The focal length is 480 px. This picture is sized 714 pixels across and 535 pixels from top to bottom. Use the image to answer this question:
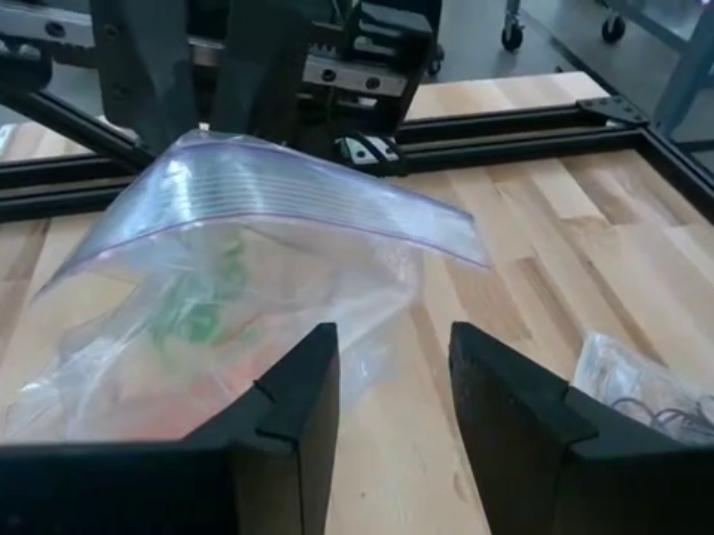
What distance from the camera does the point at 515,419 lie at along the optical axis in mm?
75

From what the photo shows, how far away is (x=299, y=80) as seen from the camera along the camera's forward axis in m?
0.18

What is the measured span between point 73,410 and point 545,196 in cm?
44.2

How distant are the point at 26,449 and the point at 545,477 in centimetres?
6.2

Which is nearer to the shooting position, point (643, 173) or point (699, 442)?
point (699, 442)

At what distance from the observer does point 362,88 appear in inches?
8.18

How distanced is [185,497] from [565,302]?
402mm

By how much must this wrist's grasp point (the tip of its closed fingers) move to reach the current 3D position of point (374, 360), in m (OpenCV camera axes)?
(0.001, 0.051, 0.247)

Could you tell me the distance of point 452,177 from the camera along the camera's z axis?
505 millimetres

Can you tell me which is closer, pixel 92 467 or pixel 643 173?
pixel 92 467

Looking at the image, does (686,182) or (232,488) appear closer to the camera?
(232,488)

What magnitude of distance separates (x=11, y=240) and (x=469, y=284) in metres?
0.41

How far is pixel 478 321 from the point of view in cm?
38.1

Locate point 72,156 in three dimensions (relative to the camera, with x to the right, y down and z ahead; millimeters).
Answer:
(-290, -113, 491)

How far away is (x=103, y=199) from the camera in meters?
0.46

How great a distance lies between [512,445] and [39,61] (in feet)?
0.68

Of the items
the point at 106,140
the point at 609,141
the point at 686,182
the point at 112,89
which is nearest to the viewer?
the point at 112,89

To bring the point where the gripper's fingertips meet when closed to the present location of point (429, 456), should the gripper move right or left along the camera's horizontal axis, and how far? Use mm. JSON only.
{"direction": "right", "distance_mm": 35}

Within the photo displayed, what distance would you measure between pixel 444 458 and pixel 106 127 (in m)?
0.38

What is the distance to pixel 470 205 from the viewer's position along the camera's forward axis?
1.560 ft

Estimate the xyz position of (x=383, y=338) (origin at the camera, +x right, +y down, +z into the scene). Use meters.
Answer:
(0.020, 0.054, 0.370)

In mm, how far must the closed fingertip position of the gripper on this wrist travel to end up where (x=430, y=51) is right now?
141

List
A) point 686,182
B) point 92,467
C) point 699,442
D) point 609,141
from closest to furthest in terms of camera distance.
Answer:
point 92,467 < point 699,442 < point 686,182 < point 609,141

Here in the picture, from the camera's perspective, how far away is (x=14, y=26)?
6.67 inches

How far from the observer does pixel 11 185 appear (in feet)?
1.56

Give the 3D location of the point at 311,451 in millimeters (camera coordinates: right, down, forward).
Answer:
(-6, 25, 66)

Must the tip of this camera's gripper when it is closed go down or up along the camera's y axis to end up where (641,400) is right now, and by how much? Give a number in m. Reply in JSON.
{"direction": "down", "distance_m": 0.074}
